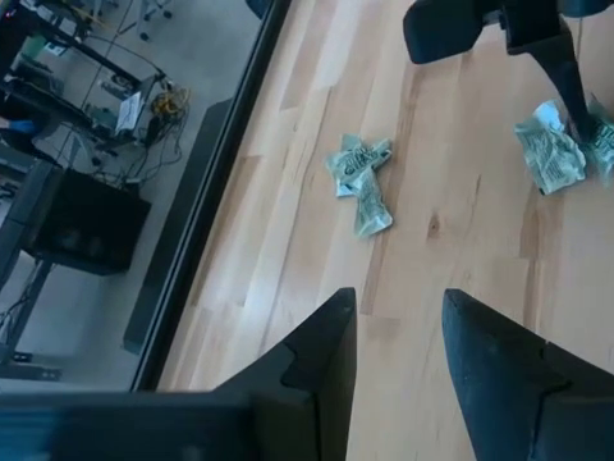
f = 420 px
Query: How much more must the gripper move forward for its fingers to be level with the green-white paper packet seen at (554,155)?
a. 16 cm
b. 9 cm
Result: a
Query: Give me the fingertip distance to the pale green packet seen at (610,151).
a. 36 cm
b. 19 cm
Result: b
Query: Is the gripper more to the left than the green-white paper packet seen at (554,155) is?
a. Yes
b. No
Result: a
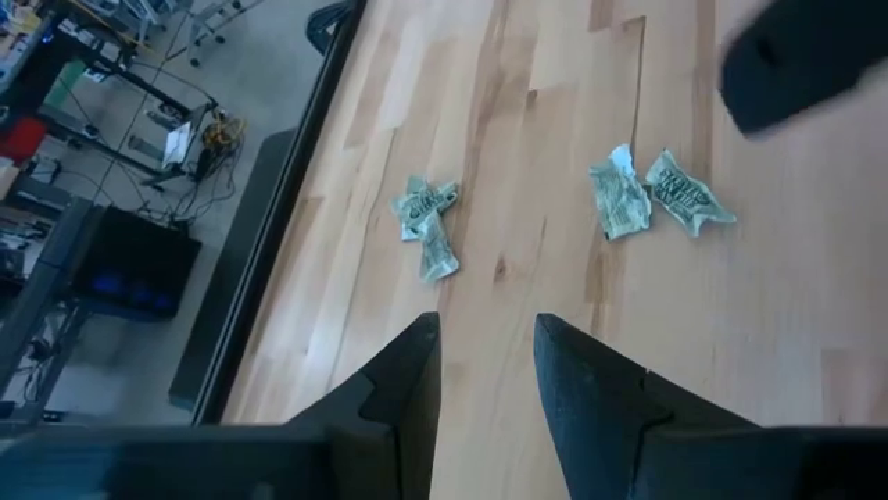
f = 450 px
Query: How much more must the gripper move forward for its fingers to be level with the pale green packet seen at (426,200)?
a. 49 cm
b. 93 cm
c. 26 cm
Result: c
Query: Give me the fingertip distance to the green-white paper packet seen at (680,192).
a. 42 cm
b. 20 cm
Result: b
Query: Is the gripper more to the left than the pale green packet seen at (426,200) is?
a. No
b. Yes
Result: a
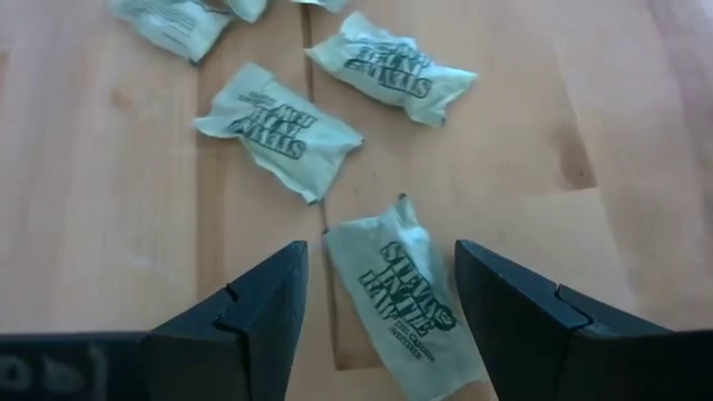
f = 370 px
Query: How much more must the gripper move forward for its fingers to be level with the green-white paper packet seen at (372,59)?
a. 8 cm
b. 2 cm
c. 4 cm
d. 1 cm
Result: c
